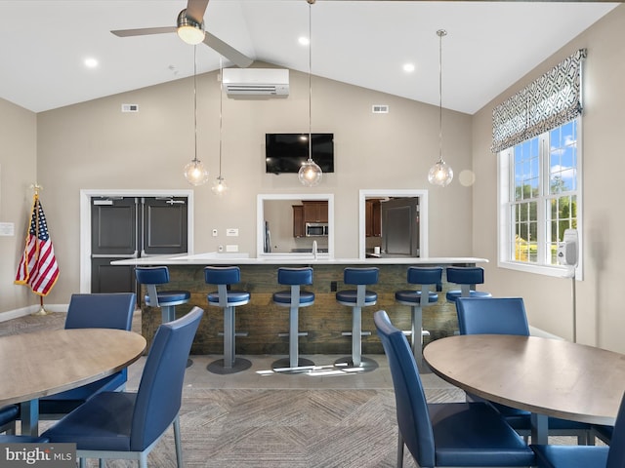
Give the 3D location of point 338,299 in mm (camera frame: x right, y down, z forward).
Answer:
(255, 649, 3574)

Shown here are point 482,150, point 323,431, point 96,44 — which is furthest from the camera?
point 482,150

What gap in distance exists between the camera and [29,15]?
4.04 metres

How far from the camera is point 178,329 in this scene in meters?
1.50

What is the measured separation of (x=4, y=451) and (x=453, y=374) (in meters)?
1.76

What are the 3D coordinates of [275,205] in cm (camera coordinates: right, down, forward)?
(-86, -68, 852)

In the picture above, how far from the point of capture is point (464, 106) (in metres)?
5.97

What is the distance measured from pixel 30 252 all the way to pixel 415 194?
631 centimetres

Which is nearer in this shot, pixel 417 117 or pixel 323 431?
pixel 323 431

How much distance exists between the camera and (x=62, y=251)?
6168 mm

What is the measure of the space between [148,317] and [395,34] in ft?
14.5

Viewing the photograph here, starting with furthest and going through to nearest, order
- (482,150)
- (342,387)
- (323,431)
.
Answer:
(482,150) → (342,387) → (323,431)

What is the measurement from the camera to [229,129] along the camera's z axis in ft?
20.5

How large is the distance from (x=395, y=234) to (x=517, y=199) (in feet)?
7.66

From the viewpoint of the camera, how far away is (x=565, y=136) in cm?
408

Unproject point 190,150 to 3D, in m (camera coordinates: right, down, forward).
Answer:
(-2.09, -1.43, 6.23)

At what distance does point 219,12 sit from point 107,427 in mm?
4891

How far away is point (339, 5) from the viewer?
4.17m

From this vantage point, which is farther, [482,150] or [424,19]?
[482,150]

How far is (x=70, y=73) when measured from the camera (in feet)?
17.4

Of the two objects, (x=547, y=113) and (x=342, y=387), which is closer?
(x=342, y=387)

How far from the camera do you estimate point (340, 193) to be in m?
6.23

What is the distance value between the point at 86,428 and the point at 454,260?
3.34 meters
